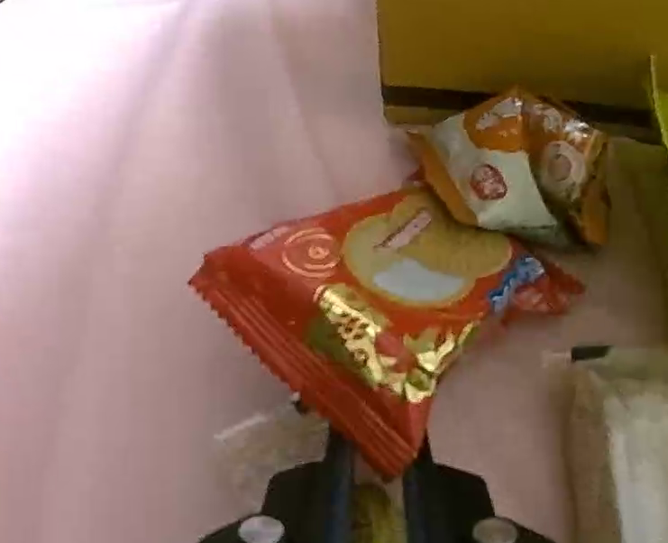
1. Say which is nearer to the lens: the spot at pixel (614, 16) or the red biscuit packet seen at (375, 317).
The red biscuit packet seen at (375, 317).
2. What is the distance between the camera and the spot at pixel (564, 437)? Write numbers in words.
Thirteen centimetres.
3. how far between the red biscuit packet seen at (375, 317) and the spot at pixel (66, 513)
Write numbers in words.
Eleven centimetres.
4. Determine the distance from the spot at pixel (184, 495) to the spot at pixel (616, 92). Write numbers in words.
Eighteen centimetres.
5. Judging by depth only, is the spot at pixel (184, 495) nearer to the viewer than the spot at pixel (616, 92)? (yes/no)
Yes.
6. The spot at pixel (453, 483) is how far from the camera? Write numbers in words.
Nine centimetres.
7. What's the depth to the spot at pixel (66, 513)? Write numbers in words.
Thirteen centimetres.
